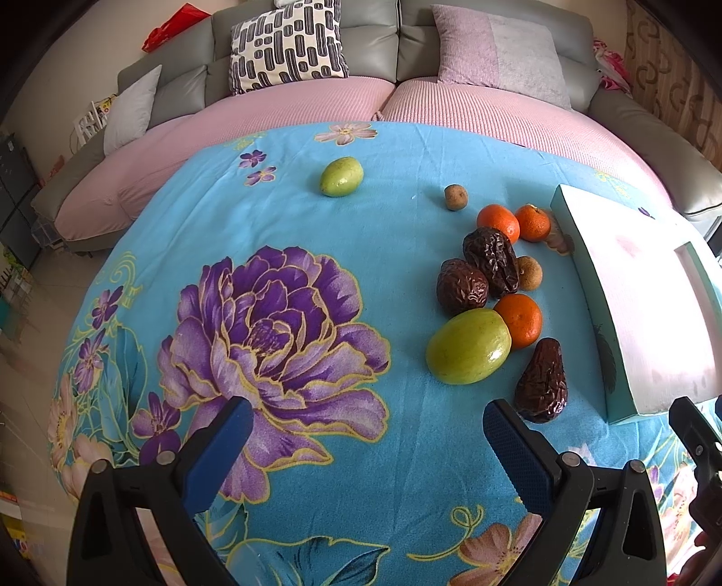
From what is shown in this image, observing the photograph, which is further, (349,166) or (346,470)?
(349,166)

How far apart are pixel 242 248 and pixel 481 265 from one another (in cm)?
20.0

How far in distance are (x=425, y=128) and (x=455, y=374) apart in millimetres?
365

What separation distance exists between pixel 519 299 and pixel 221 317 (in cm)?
21.1

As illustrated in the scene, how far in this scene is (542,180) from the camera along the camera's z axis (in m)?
0.266

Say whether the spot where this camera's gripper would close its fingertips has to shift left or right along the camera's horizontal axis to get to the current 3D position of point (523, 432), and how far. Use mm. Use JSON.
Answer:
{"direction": "right", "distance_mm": 55}

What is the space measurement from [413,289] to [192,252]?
21.2 cm

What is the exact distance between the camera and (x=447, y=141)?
0.311 metres

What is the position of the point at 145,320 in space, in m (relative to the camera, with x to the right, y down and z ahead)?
(-0.199, 0.002, 0.192)

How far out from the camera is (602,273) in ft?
0.508

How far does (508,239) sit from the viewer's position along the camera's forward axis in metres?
0.182

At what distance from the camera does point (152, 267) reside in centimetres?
22.3

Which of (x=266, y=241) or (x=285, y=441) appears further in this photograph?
(x=266, y=241)

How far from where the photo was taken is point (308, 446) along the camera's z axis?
144 millimetres

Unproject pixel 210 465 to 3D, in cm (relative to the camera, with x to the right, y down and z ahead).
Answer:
(-4.9, 4.6, 6.8)

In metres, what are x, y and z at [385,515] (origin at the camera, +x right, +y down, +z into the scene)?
(0.010, 0.105, 0.120)

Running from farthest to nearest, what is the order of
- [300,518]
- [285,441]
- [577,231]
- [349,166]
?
[349,166], [577,231], [285,441], [300,518]

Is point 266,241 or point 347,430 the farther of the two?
point 266,241

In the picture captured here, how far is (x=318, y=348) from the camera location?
174 mm

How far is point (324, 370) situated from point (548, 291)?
0.181 metres

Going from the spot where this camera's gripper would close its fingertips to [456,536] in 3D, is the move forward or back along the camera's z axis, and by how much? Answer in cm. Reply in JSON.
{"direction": "back", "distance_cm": 2.2}

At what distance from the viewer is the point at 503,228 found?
0.632ft

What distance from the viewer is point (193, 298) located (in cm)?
20.0

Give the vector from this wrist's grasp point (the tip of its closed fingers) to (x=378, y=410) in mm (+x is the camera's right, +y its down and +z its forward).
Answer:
(8, 19, 23)

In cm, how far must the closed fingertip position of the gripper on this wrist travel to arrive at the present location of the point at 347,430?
3.6

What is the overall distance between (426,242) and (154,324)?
0.804 ft

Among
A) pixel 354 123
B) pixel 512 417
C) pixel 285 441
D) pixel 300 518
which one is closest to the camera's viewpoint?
pixel 512 417
